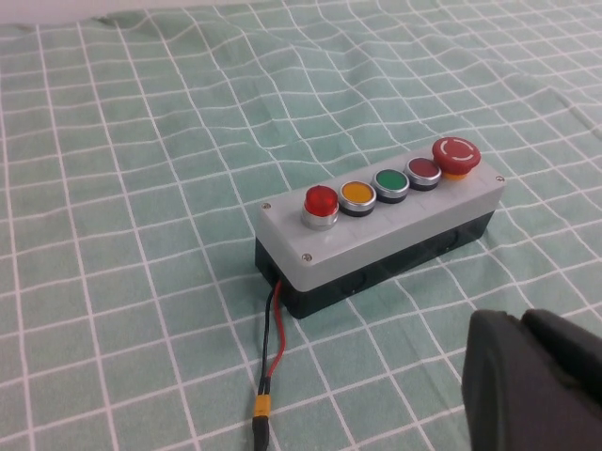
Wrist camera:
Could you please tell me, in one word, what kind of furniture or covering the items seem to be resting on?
Tablecloth

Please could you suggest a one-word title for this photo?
Buttons

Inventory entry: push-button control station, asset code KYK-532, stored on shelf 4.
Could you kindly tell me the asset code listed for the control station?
It is KYK-532.

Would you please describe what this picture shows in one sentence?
A grey and black control box with a row of colored round buttons, including a red mushroom-shaped one, sits on a pale green checked cloth with a red and black cable coming out of it, and part of a dark gripper shows at the lower right.

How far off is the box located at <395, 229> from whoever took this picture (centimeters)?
42.4

